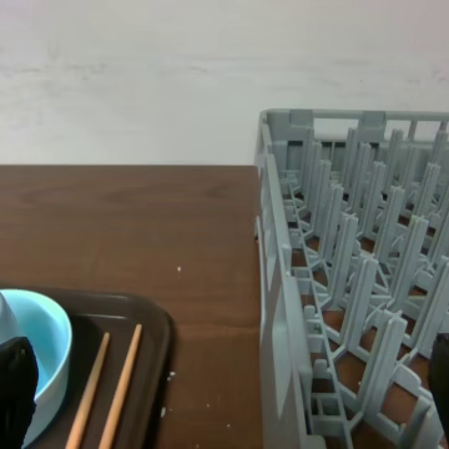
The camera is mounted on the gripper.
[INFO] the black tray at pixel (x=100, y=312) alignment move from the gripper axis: left: 105 mm and down: 138 mm
